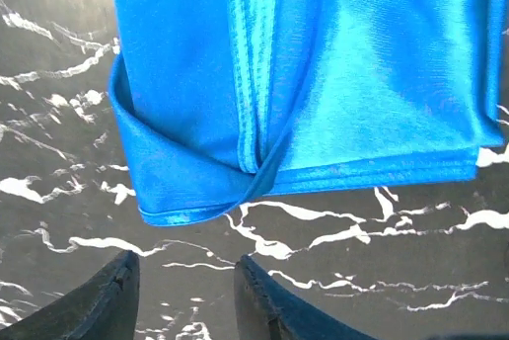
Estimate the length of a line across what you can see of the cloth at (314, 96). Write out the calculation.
True size: about 17.1 cm
Edges: (110, 96), (497, 96)
Size in the image = 497 - 110 = 387 px
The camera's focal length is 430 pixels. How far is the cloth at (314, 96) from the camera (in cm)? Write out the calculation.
Distance from the camera = focal length * true size / size in the image = 430 * 17.1 / 387 = 19.0 cm
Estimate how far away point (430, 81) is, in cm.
17.6
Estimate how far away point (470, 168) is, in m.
0.191
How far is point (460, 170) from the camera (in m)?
0.193
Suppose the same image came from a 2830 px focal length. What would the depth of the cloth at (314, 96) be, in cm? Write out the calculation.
Distance from the camera = focal length * true size / size in the image = 2830 * 17.1 / 387 = 125.0 cm
